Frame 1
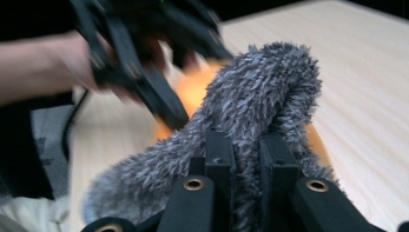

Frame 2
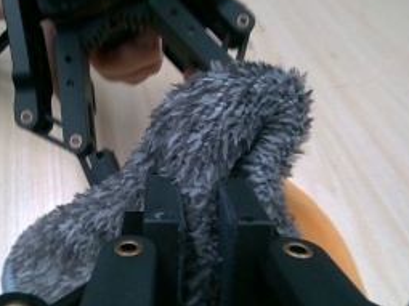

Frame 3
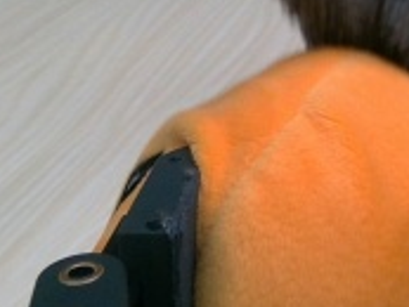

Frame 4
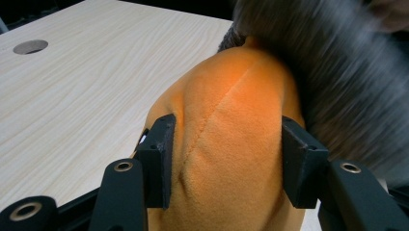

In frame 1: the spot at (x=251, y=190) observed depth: 8.0 cm.
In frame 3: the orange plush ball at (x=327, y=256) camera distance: 8.3 cm.
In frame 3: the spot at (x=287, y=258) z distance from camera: 8.3 cm.
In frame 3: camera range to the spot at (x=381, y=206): 8.5 cm.
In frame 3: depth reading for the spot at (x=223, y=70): 35.7 cm.
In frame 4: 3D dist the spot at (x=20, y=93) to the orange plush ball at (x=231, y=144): 31.4 cm.
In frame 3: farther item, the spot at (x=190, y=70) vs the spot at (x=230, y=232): The spot at (x=190, y=70).
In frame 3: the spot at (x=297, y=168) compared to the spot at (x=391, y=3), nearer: The spot at (x=297, y=168).
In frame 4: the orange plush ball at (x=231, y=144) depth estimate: 7.8 cm.
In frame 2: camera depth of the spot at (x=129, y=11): 14.8 cm.
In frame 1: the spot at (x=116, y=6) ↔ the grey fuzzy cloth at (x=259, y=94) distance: 14.4 cm.
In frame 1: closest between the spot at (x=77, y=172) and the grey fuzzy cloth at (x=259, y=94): The grey fuzzy cloth at (x=259, y=94).
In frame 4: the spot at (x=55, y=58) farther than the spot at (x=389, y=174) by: 22.6 cm.
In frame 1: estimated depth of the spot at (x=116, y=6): 18.3 cm.
